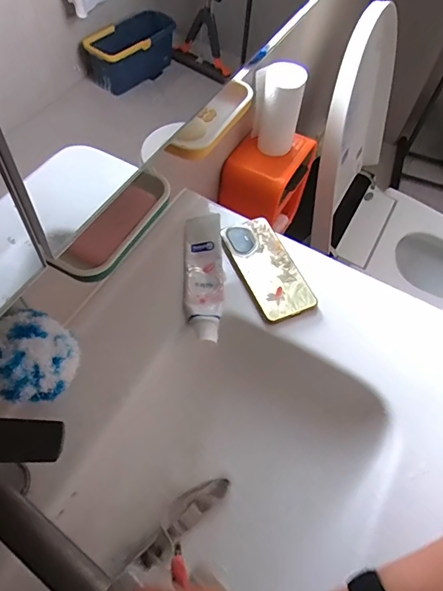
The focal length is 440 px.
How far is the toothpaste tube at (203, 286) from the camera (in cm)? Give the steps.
Edges: (205, 215), (203, 340)
Physical size across the view ≈ 16.5 cm
Size in the image = √((205 − 203)² + (340 − 215)²) = 125 px
Distance = focal length × physical size / size in the image = 440 × 16.5 / 125 = 58.1 cm
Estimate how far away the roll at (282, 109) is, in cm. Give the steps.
Edges: (285, 61), (264, 154)
Physical size across the view ≈ 16.1 cm
Size in the image = √((285 − 264)² + (154 − 61)²) = 95 px
Distance = focal length × physical size / size in the image = 440 × 16.1 / 95 = 74.6 cm
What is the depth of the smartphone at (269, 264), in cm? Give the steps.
Edges: (240, 224), (294, 316)
Physical size across the view ≈ 14.5 cm
Size in the image = √((294 − 240)² + (316 − 224)²) = 107 px
Distance = focal length × physical size / size in the image = 440 × 14.5 / 107 = 59.6 cm
